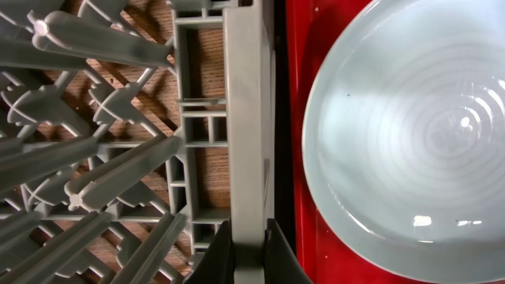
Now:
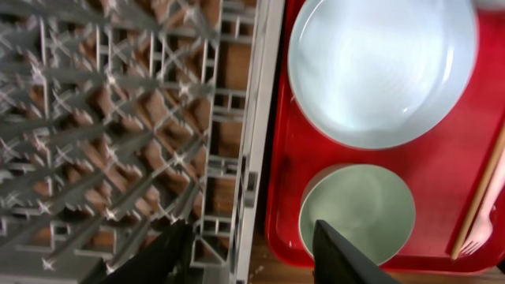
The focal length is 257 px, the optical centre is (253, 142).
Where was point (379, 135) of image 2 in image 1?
[471, 249]
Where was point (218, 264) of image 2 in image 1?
out of view
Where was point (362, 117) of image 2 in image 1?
[437, 221]
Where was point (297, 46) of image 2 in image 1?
[315, 132]
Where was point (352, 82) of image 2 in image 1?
[413, 172]
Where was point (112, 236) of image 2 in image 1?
out of view
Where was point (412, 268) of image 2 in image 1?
out of view
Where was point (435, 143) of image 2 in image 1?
out of view
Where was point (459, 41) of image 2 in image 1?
out of view
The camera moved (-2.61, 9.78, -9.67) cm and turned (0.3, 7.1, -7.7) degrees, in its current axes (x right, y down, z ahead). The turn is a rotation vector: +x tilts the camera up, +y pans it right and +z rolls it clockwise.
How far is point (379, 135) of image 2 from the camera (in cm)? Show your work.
In image 1: (471, 249)
Lens distortion: small
With the camera's turn undone = (471, 249) rotated by (-0.3, -7.1, 7.7) degrees = (407, 265)
Disparity in y = 265 - 135 = 130 px
Pixels from centre = 265 - 142 = 123 px
Depth = (focal length * move down - pixels from centre * move ahead) / disparity = (257 * 9.78 - 123 * (-9.67)) / 130 = (2513.46 - (-1189.41)) / 130 = 3702.87 / 130 = 28.5 cm
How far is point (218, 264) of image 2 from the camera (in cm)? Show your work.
In image 1: out of view, so can't triangulate
Estimated depth: about 30.2 cm
